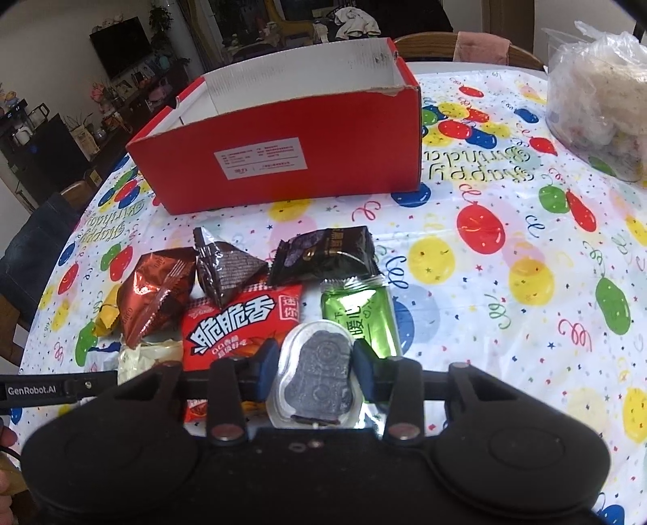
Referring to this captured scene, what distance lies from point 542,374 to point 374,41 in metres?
0.409

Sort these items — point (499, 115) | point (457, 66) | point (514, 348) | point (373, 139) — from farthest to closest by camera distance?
point (457, 66)
point (499, 115)
point (373, 139)
point (514, 348)

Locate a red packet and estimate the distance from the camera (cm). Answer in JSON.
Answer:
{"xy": [243, 323], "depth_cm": 19.4}

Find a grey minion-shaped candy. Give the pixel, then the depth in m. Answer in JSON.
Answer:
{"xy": [318, 376], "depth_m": 0.131}

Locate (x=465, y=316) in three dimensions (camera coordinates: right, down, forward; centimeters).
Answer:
(10.2, 2.8, 19.0)

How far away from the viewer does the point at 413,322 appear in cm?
19.7

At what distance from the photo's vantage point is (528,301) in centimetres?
18.1

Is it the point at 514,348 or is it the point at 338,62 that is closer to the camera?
the point at 514,348

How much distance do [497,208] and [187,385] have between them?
272 millimetres

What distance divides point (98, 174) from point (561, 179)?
2.646m

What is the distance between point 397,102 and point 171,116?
271 mm

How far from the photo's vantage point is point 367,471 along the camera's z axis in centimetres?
4.7

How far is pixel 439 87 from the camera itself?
1.310 feet

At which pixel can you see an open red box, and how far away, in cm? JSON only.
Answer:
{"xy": [283, 154], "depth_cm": 24.5}

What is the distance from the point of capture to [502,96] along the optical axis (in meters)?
0.359

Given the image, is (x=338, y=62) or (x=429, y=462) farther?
(x=338, y=62)

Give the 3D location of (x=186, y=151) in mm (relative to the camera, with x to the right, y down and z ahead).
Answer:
(-122, -116, 244)

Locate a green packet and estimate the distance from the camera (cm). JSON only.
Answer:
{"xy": [360, 319], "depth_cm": 18.6}

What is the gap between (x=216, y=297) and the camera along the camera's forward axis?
0.207 metres

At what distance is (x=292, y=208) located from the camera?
28.4cm

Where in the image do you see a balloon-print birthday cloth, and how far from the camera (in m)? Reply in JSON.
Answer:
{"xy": [506, 283], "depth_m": 0.195}

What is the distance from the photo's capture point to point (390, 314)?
184mm
